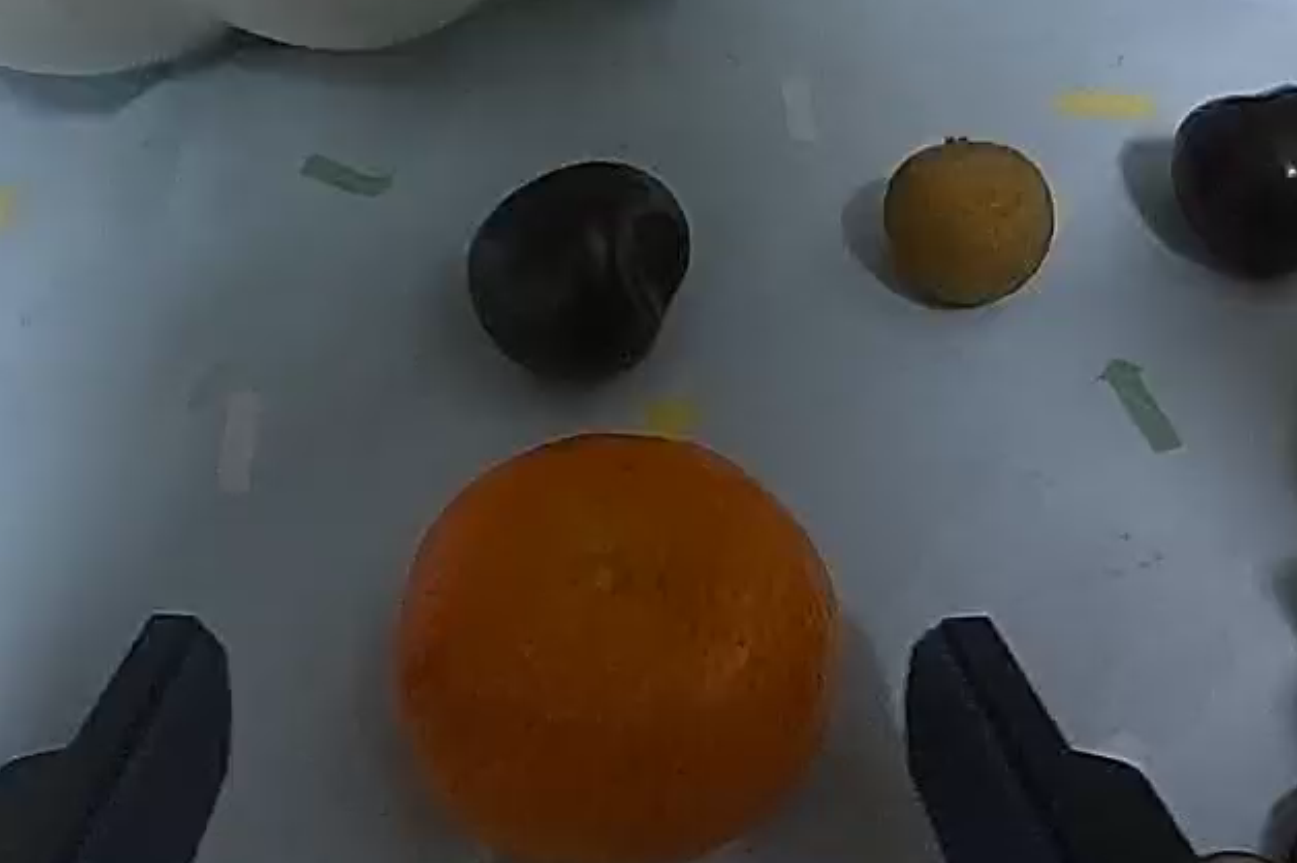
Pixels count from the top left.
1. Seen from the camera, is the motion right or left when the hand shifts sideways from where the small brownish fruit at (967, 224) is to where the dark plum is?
left
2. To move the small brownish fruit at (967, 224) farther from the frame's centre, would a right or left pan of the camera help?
left
